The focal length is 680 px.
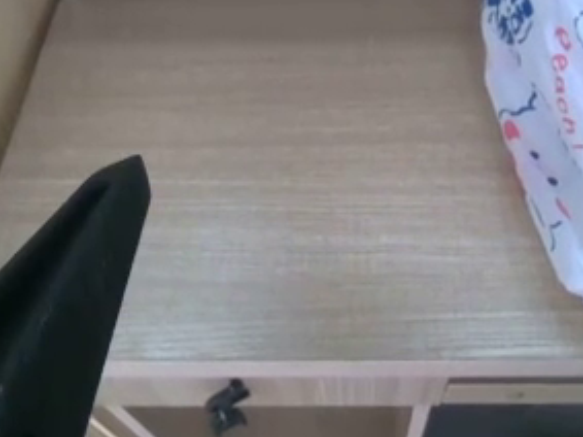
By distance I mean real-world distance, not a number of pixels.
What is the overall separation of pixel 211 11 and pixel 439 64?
0.637 ft

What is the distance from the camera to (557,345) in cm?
39.5

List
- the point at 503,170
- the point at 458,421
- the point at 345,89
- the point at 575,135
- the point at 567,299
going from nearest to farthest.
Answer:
1. the point at 575,135
2. the point at 567,299
3. the point at 503,170
4. the point at 345,89
5. the point at 458,421

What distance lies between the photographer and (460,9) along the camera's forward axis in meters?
0.55

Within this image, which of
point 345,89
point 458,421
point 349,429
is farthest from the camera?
point 458,421

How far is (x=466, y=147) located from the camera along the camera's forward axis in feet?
1.56

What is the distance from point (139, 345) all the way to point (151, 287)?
0.04 metres

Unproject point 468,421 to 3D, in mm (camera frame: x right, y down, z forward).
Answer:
(281, 321, 1055)

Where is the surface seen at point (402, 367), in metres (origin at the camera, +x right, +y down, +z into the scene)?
(0.067, 0.090, 0.403)

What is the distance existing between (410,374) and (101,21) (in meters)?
0.38

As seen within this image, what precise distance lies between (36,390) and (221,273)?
34.7 cm

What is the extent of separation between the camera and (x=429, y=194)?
455mm

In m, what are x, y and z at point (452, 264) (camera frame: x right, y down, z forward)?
(0.103, 0.030, 0.426)

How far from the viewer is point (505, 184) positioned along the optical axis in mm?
456

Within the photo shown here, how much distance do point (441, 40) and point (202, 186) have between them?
225mm

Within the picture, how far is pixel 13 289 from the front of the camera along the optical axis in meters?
0.10

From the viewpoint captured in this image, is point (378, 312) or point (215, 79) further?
point (215, 79)

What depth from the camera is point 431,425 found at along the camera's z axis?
1058 millimetres

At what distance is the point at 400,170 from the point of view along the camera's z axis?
18.44 inches

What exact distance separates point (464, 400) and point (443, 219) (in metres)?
0.16

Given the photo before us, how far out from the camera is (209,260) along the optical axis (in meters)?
0.44

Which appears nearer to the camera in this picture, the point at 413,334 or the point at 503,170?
the point at 413,334
